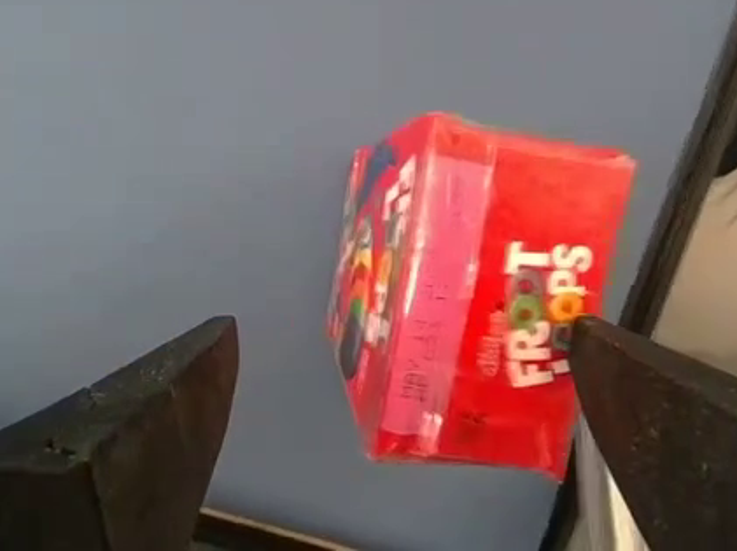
Based on this wrist cam shot, is the red cereal box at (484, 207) left of where the TCP is now? Answer yes or no.
Answer: No
How far forward must the end effector still travel before its fingertips draw level with the red cereal box?
Answer: 0.3 inches
